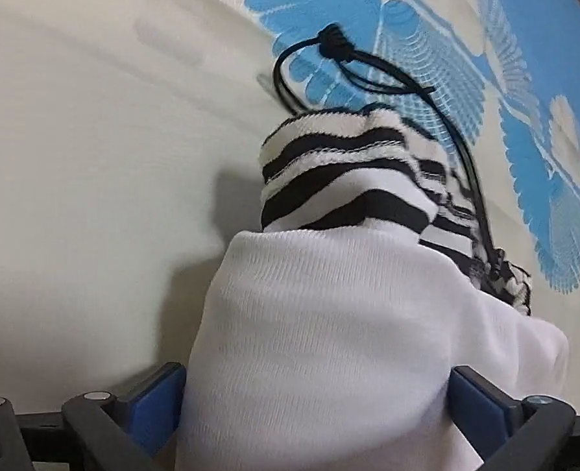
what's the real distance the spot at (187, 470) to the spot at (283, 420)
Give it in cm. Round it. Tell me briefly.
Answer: Somewhere around 3 cm.
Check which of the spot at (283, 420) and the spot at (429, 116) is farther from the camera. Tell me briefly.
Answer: The spot at (429, 116) is further away.
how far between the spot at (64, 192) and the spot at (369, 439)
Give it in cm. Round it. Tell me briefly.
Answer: Close to 11 cm.
